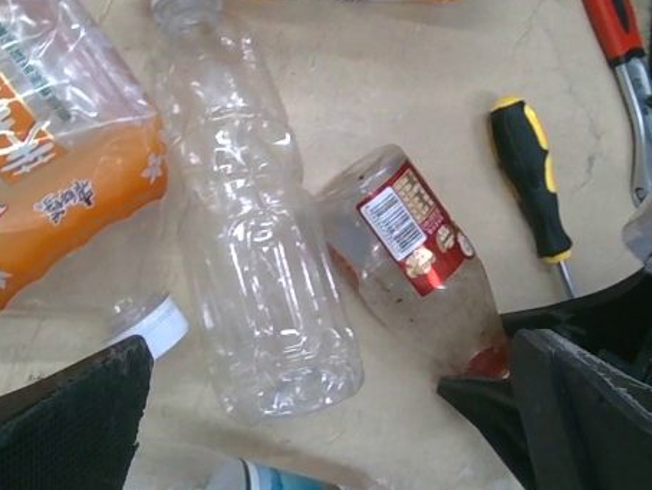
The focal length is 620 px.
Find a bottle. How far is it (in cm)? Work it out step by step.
Location: (282, 342)
Edges: (185, 193), (299, 164)
Apparent size = √((299 − 185)² + (193 − 164)²) = 118 px
Actual size ≈ 4.9 cm
Distance from the camera = focal length × actual size ÷ apparent size = 620 × 4.9 ÷ 118 = 25.7 cm
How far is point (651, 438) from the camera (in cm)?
8.2
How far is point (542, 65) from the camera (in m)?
0.410
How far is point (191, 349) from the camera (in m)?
0.291
